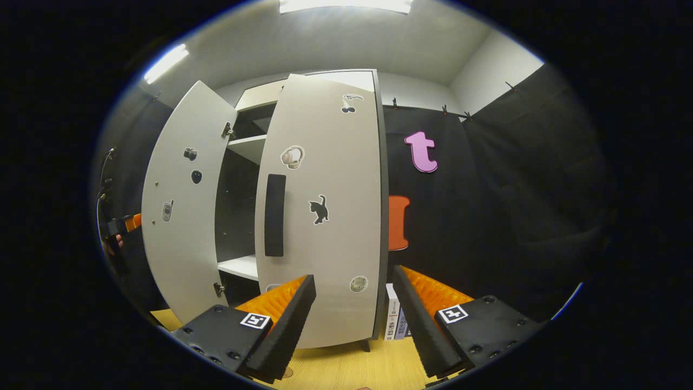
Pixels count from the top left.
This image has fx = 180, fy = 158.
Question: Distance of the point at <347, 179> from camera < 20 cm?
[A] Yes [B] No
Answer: B

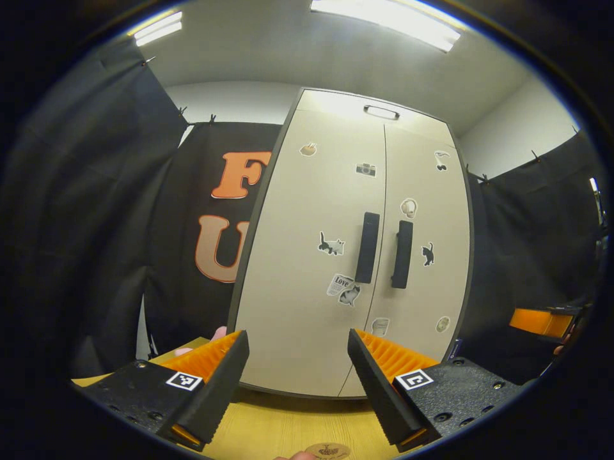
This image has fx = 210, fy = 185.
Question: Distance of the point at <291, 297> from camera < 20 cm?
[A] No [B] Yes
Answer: A

